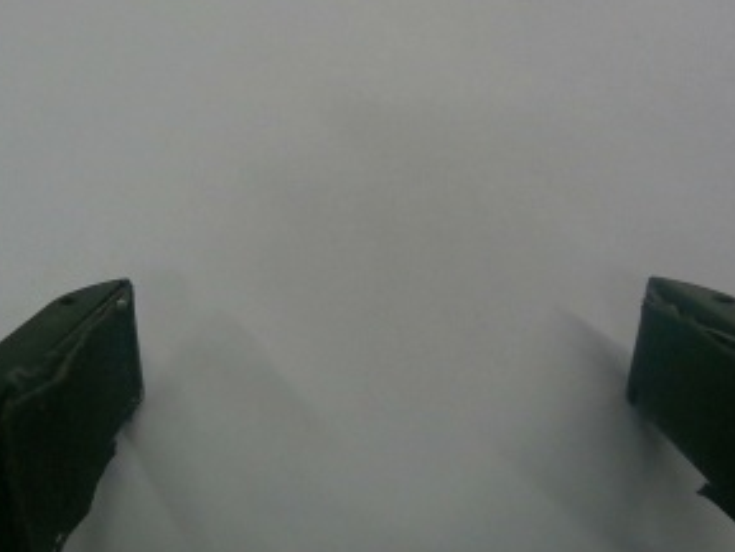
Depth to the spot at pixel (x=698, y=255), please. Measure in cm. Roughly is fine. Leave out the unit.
12

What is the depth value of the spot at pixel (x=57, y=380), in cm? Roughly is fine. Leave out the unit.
6

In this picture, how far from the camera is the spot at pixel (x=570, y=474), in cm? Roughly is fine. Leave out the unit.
10

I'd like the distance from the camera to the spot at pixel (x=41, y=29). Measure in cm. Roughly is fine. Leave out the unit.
15

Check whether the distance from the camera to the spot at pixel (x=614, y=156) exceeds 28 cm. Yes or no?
No

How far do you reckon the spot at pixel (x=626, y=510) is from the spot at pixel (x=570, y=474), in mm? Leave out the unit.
11

